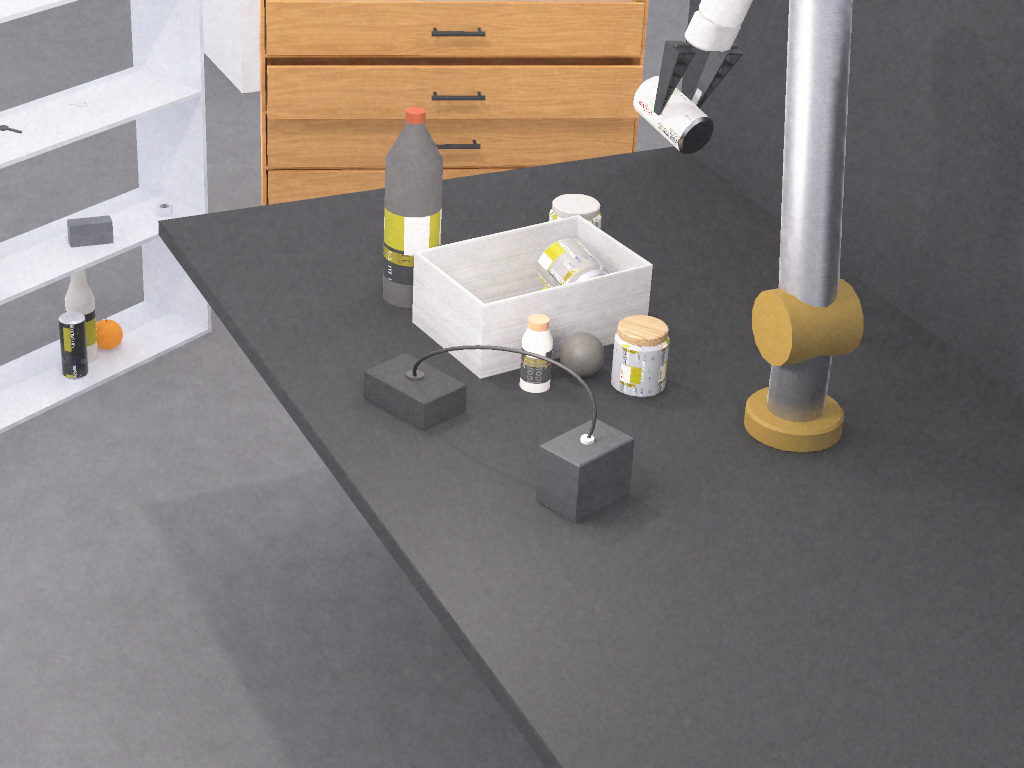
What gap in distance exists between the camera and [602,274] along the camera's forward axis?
2.98 m

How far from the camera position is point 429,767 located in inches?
121.94

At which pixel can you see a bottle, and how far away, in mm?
(541,344), 2845 mm

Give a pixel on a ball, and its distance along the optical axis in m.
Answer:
(582,353), 2.887 m

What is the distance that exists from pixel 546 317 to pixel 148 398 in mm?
1436

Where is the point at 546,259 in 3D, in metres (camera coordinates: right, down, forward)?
(0.053, -0.190, 3.023)

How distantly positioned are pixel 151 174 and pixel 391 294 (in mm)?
1304

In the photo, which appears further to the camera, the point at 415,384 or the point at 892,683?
the point at 415,384

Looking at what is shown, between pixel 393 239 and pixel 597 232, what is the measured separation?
1.049 feet

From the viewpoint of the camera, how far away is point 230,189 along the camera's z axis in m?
4.96

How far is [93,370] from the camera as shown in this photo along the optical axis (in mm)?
4115

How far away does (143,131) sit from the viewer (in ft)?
13.74

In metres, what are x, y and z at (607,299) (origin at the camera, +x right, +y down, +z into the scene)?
(0.143, -0.127, 2.979)

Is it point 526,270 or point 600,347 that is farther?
point 526,270

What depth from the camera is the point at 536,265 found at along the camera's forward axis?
3.13m

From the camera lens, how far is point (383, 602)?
3471mm

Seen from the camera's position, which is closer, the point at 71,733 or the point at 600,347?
the point at 600,347

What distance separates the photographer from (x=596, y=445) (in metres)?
2.59

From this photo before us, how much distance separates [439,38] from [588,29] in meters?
0.33
